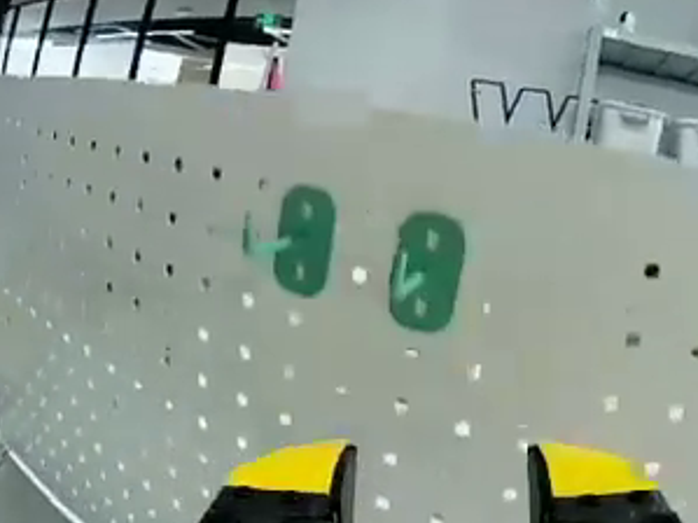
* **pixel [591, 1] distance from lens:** 83.7in
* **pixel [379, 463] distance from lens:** 7.9in
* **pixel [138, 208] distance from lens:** 9.5in
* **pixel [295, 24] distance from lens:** 105.4in
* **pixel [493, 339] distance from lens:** 6.7in
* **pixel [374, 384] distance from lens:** 7.7in
